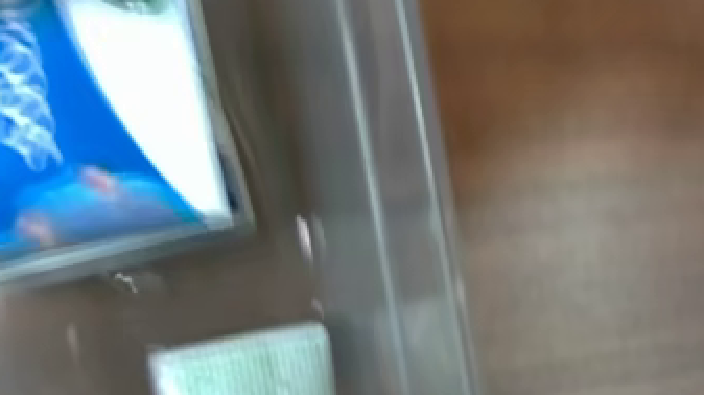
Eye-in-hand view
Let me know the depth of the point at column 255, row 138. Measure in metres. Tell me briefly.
0.238 metres from the camera.
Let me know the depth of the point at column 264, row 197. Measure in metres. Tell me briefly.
0.237 metres from the camera.
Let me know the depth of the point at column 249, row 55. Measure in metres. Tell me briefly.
0.240 metres from the camera.
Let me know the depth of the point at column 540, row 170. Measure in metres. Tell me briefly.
0.268 metres from the camera.
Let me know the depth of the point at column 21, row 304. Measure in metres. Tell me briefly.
0.212 metres from the camera.
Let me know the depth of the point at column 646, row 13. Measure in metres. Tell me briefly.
0.290 metres from the camera.
